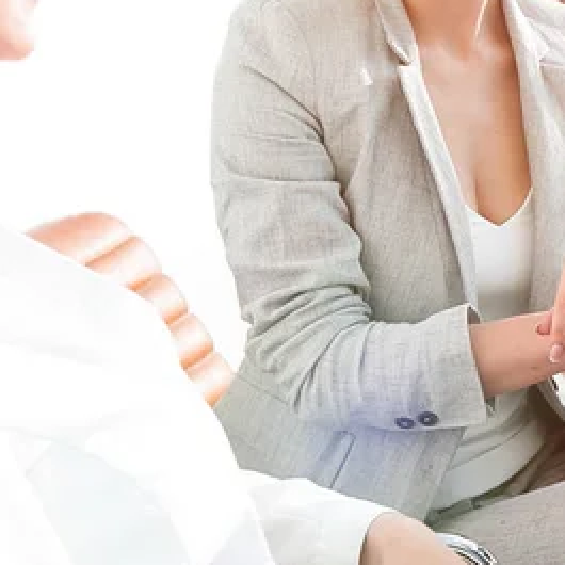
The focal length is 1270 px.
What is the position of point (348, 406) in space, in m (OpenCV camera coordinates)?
(0.07, 0.13, 1.34)

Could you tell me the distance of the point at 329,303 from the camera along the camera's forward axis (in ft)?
4.52

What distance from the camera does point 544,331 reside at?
50.1 inches

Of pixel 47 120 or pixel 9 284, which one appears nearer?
pixel 9 284

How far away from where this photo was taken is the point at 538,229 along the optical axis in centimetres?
149

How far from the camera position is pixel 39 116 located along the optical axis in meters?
4.11

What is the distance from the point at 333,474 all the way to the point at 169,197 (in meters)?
2.97

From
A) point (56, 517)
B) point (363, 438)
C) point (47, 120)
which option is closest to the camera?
point (56, 517)

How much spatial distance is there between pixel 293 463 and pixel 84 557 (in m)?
0.74

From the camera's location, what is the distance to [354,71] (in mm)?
1468

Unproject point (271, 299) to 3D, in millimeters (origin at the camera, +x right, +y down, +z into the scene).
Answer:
(-11, 19, 1403)

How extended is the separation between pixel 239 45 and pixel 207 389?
62 cm

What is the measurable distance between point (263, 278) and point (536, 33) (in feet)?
1.73

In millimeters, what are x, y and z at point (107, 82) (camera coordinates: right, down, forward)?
(-569, -656, 4181)

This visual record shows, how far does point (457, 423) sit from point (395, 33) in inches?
19.6

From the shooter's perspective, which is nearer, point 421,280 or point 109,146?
point 421,280

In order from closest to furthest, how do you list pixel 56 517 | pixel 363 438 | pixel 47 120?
pixel 56 517 → pixel 363 438 → pixel 47 120

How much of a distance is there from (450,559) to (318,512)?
121 mm

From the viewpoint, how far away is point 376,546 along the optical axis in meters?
0.97

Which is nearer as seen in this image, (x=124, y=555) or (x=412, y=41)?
(x=124, y=555)

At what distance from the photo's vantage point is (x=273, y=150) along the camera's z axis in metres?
1.44

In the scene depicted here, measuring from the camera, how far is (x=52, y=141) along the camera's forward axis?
413cm

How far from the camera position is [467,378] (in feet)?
4.18
